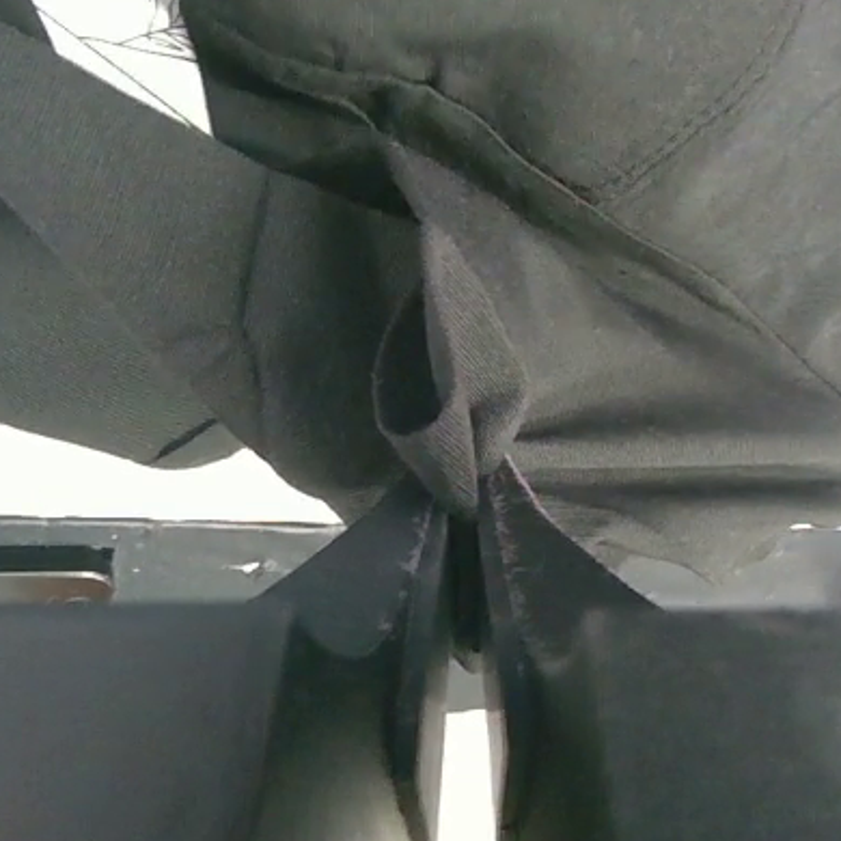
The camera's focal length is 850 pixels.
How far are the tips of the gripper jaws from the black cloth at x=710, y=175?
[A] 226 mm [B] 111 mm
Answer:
B
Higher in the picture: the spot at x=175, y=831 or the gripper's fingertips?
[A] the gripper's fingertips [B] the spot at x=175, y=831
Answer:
A
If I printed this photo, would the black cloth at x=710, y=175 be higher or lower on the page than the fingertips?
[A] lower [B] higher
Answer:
B
